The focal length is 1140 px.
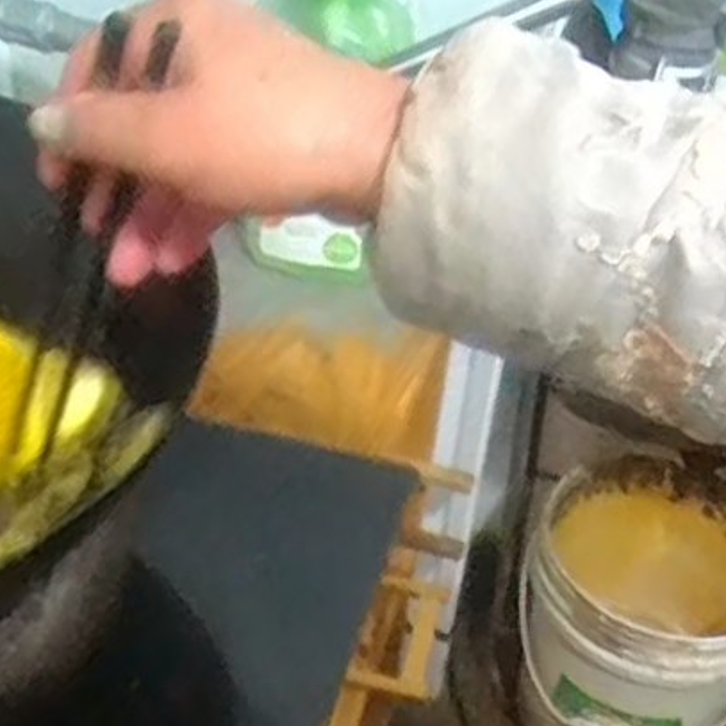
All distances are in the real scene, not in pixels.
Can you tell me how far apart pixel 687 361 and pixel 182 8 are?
0.19m

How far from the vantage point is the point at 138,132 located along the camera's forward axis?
1.183ft

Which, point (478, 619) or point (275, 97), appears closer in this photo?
point (275, 97)

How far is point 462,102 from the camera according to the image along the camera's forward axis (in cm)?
32.4

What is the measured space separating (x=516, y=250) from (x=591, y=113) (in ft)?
0.14

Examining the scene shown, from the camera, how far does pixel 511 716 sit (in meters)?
1.52

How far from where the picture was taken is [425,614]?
3.369ft

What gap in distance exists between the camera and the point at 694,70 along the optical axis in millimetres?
836

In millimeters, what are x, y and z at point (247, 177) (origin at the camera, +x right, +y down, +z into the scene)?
(-36, -57, 353)

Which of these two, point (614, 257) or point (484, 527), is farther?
point (484, 527)

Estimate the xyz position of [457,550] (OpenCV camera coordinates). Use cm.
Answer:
(9.5, 18.7, 113.1)

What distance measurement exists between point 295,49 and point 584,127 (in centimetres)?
9.9

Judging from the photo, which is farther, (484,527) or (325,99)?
(484,527)

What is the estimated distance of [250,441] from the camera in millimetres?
612

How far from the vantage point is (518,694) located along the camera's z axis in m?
1.50

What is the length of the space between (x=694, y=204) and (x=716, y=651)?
103.7 cm

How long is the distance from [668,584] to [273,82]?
4.682 feet

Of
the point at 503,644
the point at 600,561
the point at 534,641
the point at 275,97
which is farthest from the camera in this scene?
the point at 600,561

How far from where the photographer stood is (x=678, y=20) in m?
0.81

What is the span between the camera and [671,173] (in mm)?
316

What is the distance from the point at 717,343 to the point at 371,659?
75.6 cm

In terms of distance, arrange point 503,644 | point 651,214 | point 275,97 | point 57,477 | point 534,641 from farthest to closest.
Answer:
point 503,644 > point 534,641 > point 57,477 > point 275,97 > point 651,214

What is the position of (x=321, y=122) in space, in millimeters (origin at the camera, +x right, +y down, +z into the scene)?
(-12, -72, 343)
